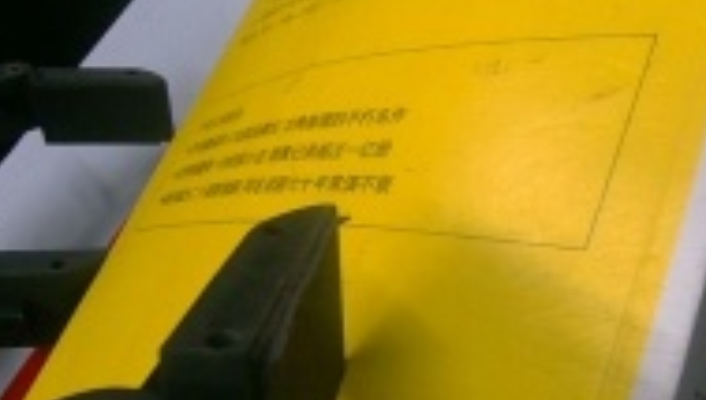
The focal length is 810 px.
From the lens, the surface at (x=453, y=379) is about 3.5 inches away.
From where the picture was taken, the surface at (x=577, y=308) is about 3.2 inches away.
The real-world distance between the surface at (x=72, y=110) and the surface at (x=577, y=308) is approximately 8.6 inches.
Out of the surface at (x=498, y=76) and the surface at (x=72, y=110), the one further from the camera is the surface at (x=72, y=110).
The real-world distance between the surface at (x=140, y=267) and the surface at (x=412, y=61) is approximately 3.0 inches.
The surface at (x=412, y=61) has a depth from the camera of 5.5 inches.
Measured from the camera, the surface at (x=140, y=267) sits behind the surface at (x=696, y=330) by 4.2 inches.
